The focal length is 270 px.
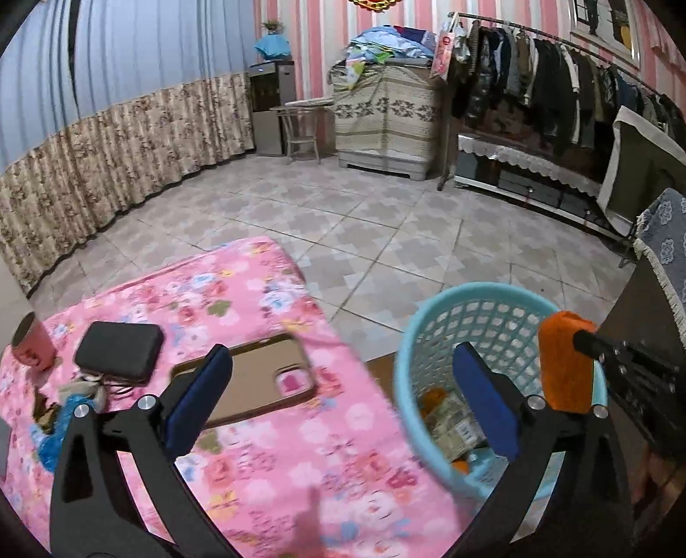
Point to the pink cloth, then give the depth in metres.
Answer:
(297, 452), 0.187 metres

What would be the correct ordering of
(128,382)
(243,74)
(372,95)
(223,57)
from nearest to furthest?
(128,382) < (372,95) < (223,57) < (243,74)

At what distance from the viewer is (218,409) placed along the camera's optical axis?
0.21 metres

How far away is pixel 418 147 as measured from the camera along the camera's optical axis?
1714 mm

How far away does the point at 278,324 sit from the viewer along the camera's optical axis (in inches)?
11.28

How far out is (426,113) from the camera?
60.17 inches

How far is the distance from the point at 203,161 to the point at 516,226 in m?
2.74

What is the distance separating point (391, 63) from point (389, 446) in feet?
6.56

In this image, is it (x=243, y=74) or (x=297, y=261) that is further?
(x=243, y=74)

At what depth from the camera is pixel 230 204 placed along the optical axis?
1655 millimetres

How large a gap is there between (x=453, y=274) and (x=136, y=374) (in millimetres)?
1113

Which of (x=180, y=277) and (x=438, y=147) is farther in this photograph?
(x=438, y=147)

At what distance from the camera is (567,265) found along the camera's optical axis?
1103mm

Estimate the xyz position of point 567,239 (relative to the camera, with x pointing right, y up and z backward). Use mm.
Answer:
(1470, 243, -1300)

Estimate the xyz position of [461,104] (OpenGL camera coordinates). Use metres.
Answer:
(0.877, 1.268, -1.539)

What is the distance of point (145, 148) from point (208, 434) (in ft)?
8.18

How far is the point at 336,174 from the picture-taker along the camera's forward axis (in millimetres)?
1990

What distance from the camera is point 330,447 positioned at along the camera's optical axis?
19.2cm
